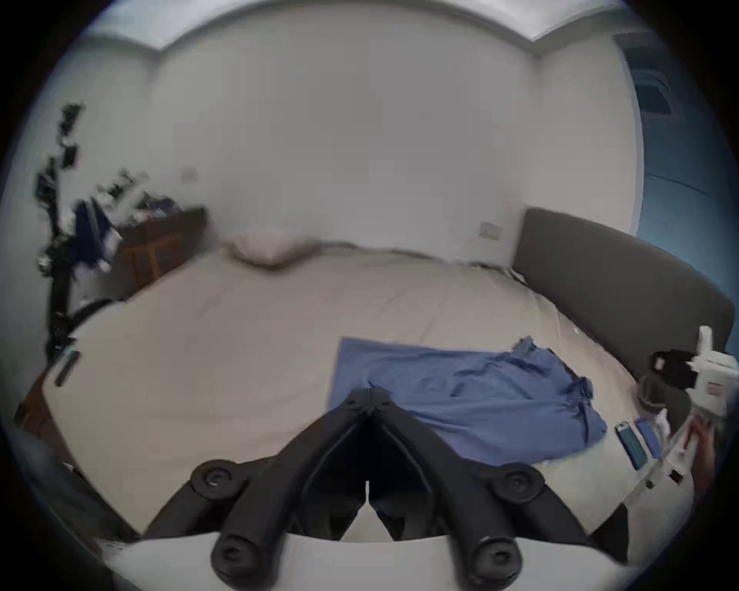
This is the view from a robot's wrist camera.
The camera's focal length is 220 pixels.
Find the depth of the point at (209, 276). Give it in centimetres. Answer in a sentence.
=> The distance from the camera to the point at (209, 276) is 77.9 cm.
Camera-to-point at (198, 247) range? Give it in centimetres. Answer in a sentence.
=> In this image, the depth of the point at (198, 247) is roughly 134.9 cm.
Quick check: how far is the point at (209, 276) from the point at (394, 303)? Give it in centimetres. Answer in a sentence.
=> From the point at (209, 276) to the point at (394, 303) it is 78.1 cm.
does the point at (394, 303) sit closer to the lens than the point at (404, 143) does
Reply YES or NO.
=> YES.
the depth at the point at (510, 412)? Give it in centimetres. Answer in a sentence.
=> The estimated depth of the point at (510, 412) from the camera is 35.6 cm.
